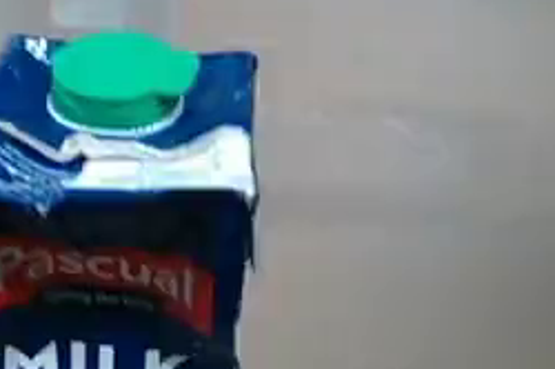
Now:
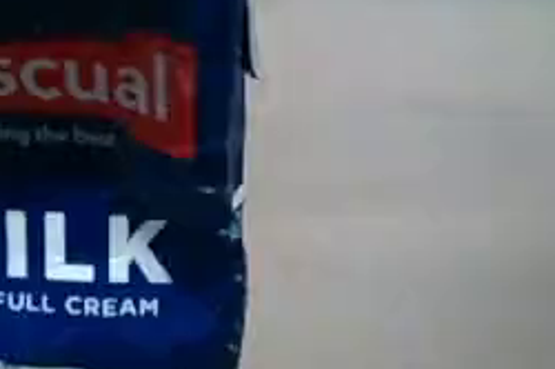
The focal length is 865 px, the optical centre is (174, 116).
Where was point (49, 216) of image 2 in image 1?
[103, 347]
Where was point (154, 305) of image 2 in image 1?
out of view
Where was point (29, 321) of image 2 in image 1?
out of view
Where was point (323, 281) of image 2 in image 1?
[309, 288]
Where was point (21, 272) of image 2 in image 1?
out of view
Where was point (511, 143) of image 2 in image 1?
[486, 154]
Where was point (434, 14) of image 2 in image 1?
[431, 9]
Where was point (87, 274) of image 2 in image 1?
out of view
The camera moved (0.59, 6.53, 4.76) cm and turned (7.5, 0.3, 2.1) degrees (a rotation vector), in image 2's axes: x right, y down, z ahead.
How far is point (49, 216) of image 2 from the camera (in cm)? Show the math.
Match in image 1: (103, 347)
Lens distortion: small
Corrected for the turn = (103, 347) rotated by (-7.5, -0.3, -2.1) degrees = (106, 476)
Shift in y = 476 - 216 = 260 px
Pixels from centre = 476 - 116 = 360 px
Depth = (focal length * move down - pixels from centre * move ahead) / shift = (865 * 6.53 - 360 * 4.76) / 260 = (5648.45 - 1713.6) / 260 = 3934.85 / 260 = 15.1 cm
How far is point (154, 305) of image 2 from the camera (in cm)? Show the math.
Match in image 1: out of view, so can't triangulate
Depth by eye: about 15.1 cm
